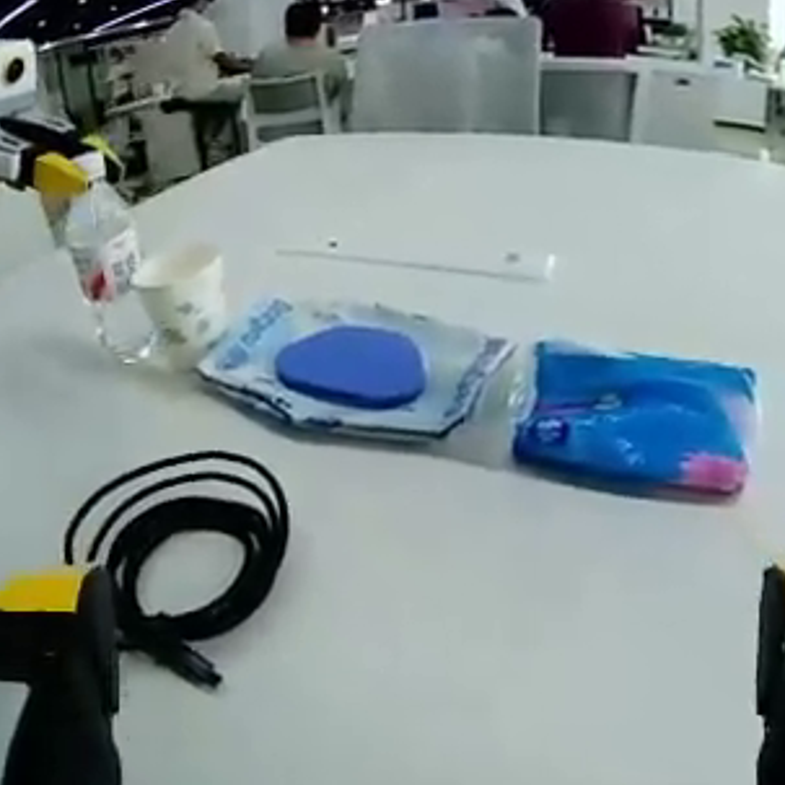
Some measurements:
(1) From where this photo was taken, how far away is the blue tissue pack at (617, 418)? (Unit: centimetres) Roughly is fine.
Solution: It's roughly 29 cm from the lens.
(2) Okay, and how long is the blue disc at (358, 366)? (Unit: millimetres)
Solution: 107 mm.
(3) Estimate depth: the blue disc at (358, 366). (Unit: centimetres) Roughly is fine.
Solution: Roughly 38 cm.
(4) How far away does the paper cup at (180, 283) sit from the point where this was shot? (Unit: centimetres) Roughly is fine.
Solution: It's roughly 37 cm from the lens.
